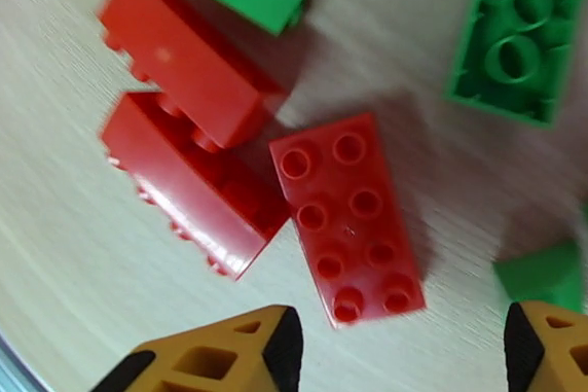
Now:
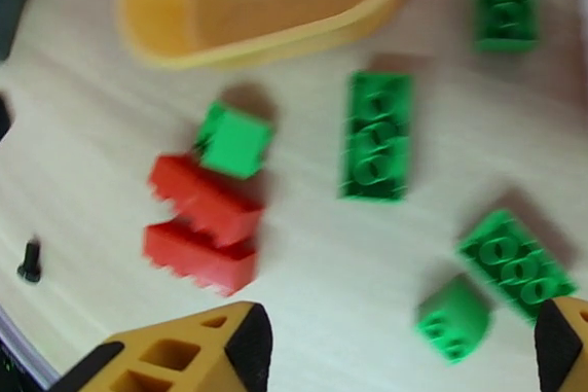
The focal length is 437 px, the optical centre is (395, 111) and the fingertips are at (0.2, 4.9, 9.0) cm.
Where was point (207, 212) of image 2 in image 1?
[194, 79]
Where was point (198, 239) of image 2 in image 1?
[172, 127]
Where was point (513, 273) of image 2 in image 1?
out of view
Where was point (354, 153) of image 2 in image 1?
[484, 26]
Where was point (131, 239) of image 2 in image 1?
[66, 111]
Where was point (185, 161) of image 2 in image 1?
out of view
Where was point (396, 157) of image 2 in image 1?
[548, 50]
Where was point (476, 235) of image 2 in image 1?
out of view
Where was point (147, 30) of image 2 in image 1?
out of view
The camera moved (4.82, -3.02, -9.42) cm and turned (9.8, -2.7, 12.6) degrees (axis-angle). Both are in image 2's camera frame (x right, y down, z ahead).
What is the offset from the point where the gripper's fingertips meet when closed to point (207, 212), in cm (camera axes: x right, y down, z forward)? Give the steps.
Match in image 1: (194, 79)
Lens distortion: too large to triangulate
Depth ~ 20.6 cm
Right of the camera ~ -9.8 cm
Down from the camera ~ 5.2 cm
From the fingertips = (right, down, depth) - fingertips = (-9.8, 5.2, 20.6) - (0.2, 4.9, 9.0) = (-10.0, 0.3, 11.6) cm
Between the fingers? no
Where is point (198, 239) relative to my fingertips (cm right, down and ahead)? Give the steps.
Match in image 1: (172, 127)
Lens distortion: too large to triangulate
Depth ~ 21.4 cm
Right of the camera ~ -10.9 cm
Down from the camera ~ 7.1 cm
From the fingertips = (right, down, depth) - fingertips = (-10.9, 7.1, 21.4) - (0.2, 4.9, 9.0) = (-11.1, 2.2, 12.4) cm
Between the fingers? no
